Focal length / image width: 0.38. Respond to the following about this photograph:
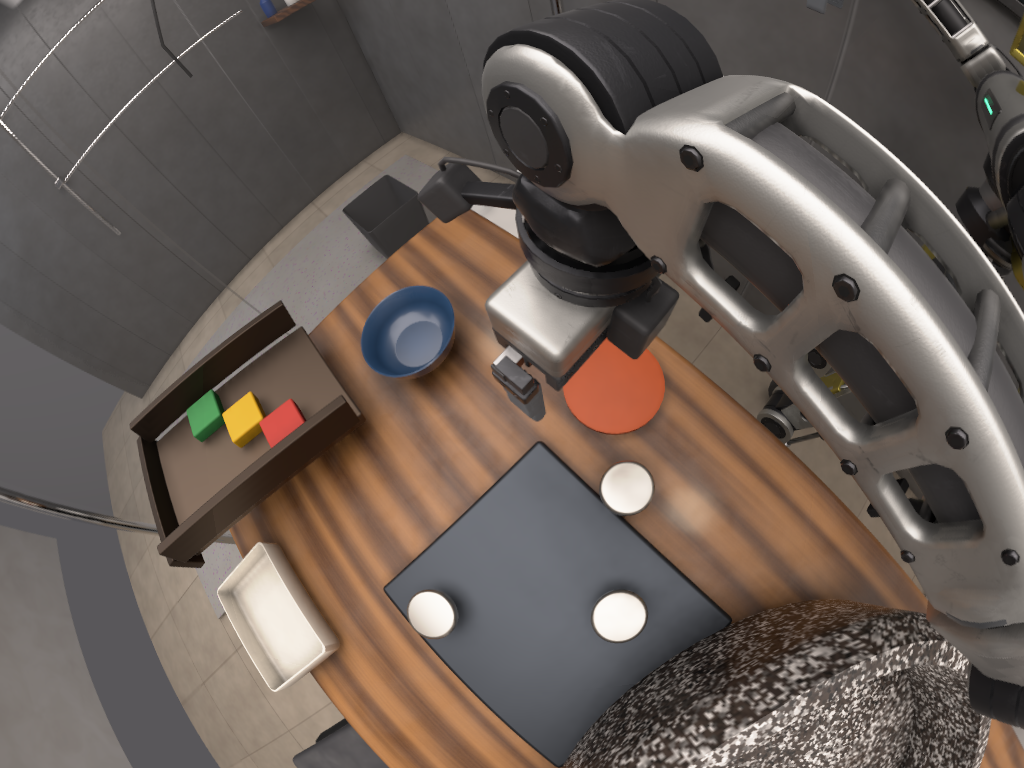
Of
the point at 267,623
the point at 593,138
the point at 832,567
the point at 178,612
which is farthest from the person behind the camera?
the point at 178,612

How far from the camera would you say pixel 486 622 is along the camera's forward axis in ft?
1.108

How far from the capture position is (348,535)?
407mm

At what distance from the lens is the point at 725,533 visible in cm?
33.4

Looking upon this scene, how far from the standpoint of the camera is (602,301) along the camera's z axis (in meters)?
0.164

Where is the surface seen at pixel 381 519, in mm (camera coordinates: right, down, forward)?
(-147, 152, 408)

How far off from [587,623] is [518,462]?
6.95 inches

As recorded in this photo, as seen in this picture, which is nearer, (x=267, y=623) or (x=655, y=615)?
(x=655, y=615)

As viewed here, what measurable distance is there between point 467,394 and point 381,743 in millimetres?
444

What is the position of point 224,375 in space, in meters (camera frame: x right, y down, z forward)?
(-0.381, -0.011, 0.425)

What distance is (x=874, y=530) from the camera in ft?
3.117

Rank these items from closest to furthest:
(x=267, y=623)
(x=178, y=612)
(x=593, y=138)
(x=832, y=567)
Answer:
(x=593, y=138) < (x=832, y=567) < (x=267, y=623) < (x=178, y=612)

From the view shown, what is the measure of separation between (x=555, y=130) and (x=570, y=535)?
34.6 centimetres

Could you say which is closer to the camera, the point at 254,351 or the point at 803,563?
the point at 803,563

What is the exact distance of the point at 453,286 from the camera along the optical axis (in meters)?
0.502

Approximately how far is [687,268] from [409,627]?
0.425m

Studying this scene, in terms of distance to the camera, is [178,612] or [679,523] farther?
[178,612]

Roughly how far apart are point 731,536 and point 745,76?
1.268 ft

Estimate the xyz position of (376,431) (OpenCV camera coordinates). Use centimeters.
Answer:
(-16.2, 5.7, 44.8)

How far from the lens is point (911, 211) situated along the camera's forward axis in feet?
0.179

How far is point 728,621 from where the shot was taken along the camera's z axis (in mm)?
291

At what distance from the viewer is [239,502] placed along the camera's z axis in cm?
32.5

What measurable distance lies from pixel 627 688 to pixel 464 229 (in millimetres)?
602
